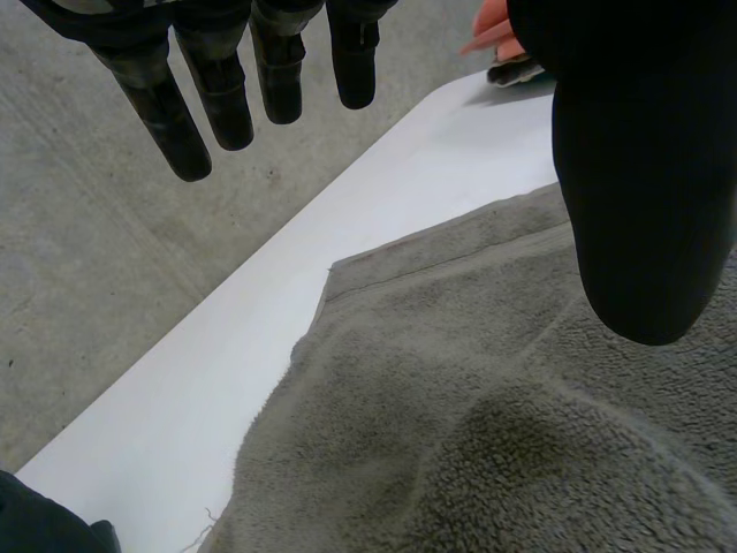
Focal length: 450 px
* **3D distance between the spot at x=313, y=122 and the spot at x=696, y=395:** 27.1 in.
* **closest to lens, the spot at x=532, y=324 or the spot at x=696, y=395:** The spot at x=696, y=395.
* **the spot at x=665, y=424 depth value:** 7.4 in.
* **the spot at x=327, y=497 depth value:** 9.5 in.
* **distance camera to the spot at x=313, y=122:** 29.9 in.
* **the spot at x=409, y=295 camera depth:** 14.3 in.
